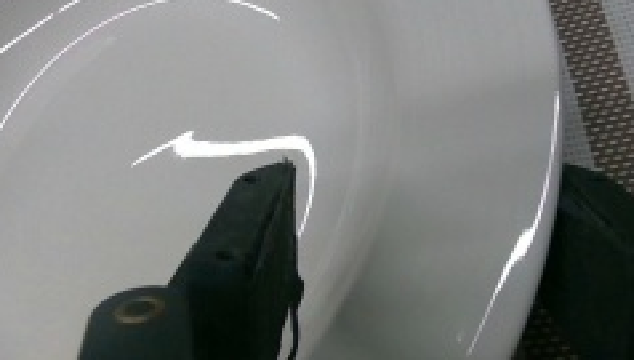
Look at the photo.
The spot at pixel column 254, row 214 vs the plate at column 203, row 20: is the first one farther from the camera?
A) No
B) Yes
A) No
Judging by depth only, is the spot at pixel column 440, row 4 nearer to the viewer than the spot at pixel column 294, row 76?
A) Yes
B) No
A) Yes
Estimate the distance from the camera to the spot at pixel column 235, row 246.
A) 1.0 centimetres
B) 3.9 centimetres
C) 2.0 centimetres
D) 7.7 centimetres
D) 7.7 centimetres
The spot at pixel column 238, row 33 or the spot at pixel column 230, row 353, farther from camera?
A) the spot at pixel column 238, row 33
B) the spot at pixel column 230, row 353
A) the spot at pixel column 238, row 33
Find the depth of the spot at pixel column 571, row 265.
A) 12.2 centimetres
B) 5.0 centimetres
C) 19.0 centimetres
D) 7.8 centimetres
D) 7.8 centimetres
